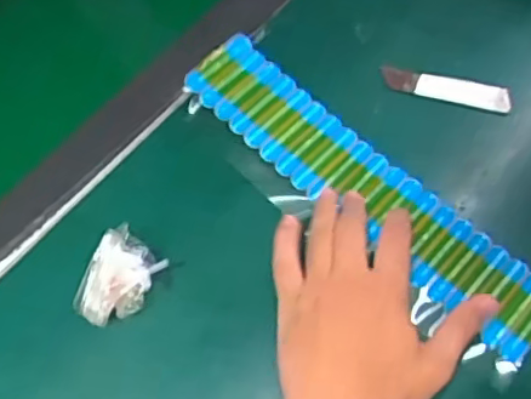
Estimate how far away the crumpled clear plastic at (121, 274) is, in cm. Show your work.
Endpoints: (141, 240), (89, 323)
Actual span ≈ 6.4 cm
Span in pixels = √((141 - 89)² + (323 - 240)²) = 98 px
Focal length ≈ 680 px
Depth = focal length · actual span / span in pixels = 680 · 6.4 / 98 = 44.4 cm
